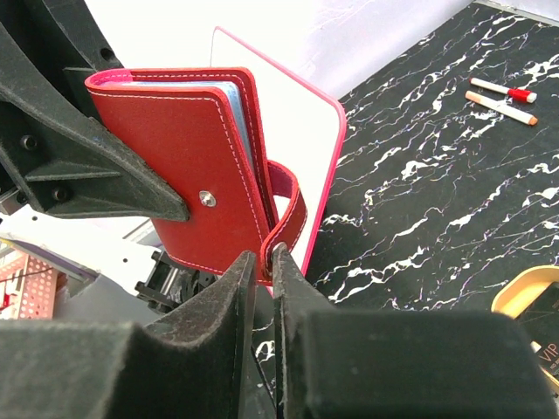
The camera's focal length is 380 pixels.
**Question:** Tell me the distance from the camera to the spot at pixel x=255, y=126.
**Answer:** about 5.9 inches

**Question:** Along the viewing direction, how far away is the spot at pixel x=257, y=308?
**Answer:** about 23.0 inches

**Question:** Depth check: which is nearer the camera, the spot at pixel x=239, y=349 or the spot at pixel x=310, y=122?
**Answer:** the spot at pixel x=239, y=349

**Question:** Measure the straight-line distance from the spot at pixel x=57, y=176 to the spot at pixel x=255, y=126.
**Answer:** about 3.9 inches

